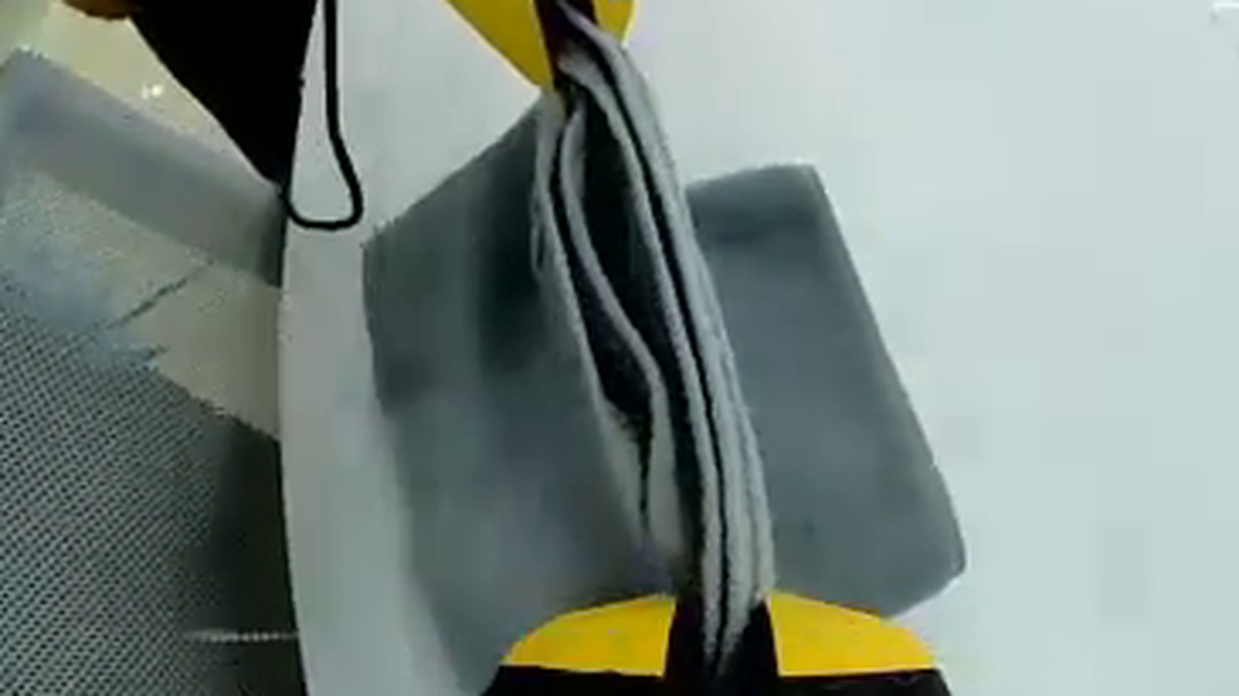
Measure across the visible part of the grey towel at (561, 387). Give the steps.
Physical size ≈ 19.8 cm
Edges: (394, 451), (854, 276)
Size in the image = √((854 - 394)² + (451 - 276)²) = 492 px
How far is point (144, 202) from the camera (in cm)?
26.0
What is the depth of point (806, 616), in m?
0.100
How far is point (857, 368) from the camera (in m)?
0.270
